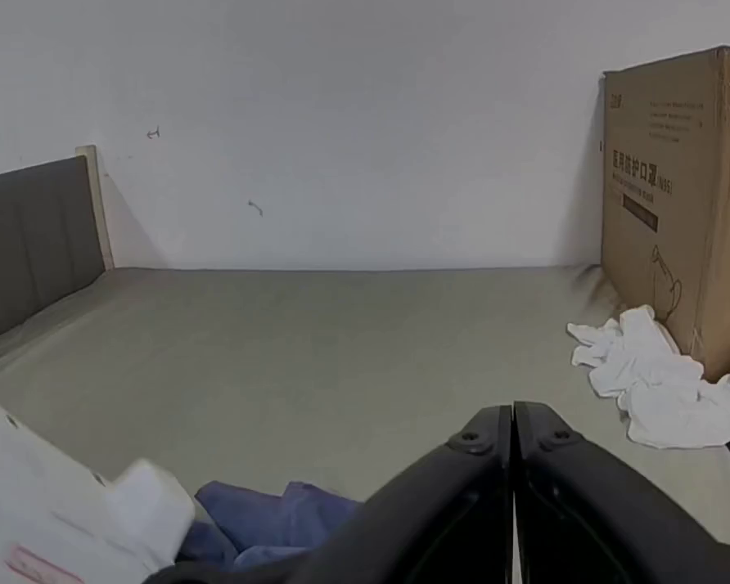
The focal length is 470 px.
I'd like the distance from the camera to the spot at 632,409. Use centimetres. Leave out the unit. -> 52.4
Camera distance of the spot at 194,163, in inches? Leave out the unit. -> 50.9
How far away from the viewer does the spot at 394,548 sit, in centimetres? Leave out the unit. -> 6.5
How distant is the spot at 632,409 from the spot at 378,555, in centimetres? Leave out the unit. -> 58.0
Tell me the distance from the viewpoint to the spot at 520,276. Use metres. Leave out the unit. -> 1.078
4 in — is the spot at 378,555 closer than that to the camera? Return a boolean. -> true
